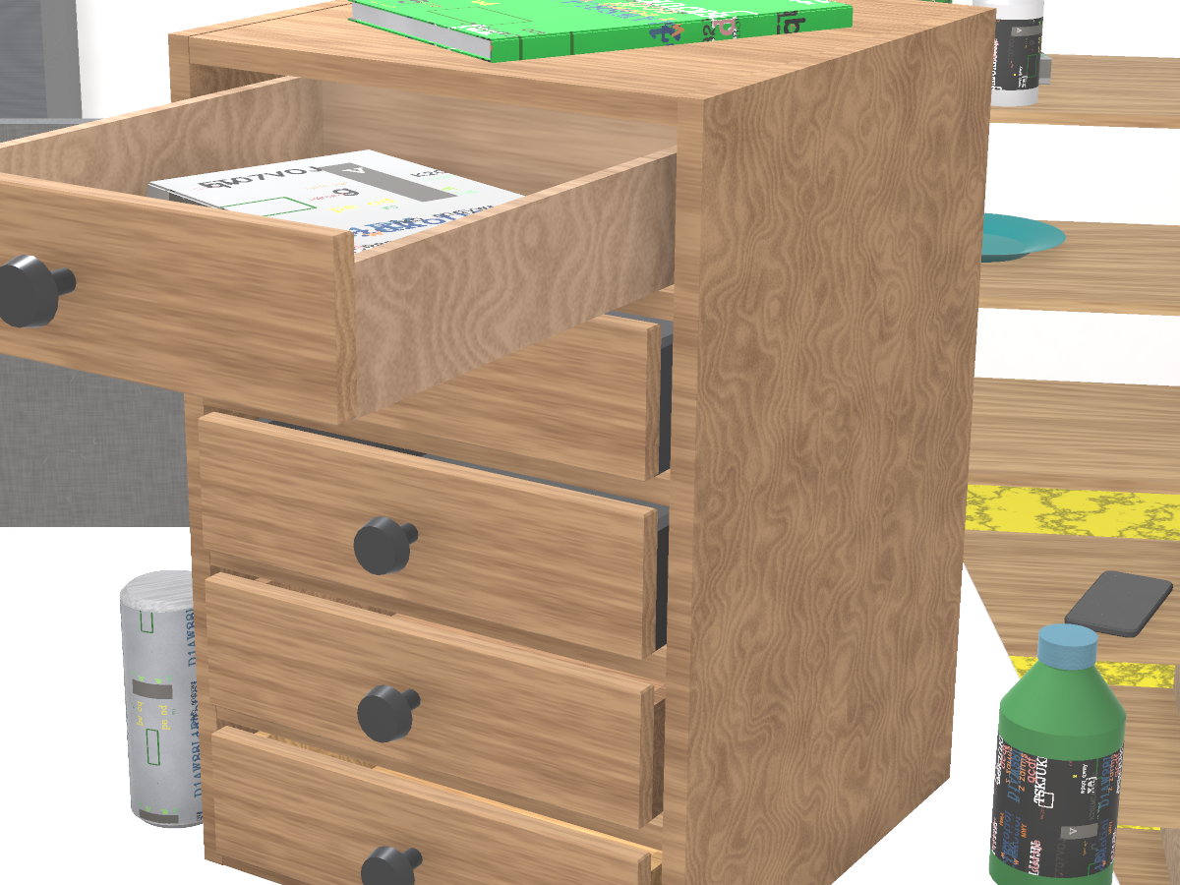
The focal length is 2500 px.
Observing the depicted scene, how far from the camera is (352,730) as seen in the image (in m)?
1.231

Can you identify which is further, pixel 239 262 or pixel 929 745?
pixel 929 745

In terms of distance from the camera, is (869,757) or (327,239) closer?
(327,239)

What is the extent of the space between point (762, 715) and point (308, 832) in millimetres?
245

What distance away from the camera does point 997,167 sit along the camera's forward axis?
13.886 feet

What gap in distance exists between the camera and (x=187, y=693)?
1336 mm

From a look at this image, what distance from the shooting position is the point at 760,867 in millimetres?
1230

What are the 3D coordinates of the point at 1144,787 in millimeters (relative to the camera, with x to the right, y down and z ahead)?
(559, 348, 2522)

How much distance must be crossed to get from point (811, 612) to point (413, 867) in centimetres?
23.2

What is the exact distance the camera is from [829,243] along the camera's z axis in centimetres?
117.1

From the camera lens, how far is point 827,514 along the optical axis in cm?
122.4

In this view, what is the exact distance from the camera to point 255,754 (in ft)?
4.174

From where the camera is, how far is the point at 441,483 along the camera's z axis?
3.804 ft

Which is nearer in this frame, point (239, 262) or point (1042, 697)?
point (239, 262)

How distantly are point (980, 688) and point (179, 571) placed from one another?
1.673 ft

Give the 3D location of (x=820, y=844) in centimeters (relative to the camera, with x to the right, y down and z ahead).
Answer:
(11.9, 20.7, 128.8)

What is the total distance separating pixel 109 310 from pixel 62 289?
19 mm

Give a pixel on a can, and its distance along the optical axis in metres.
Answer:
[161, 698], 1.334 metres
